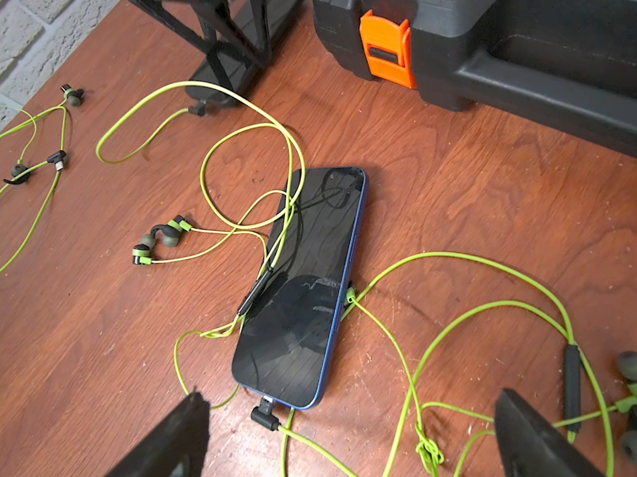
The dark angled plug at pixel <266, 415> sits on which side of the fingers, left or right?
Left.
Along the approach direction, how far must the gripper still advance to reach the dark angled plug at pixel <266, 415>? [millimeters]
~64 millimeters.
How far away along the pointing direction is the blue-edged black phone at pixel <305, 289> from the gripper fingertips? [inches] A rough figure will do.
~4 inches.
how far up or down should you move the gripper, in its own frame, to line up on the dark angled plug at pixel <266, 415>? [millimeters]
93 millimeters down.
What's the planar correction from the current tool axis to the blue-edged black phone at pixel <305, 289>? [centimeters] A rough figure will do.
3 centimeters to the left; 4 centimeters down.
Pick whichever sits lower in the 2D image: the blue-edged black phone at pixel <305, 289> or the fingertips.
The fingertips.
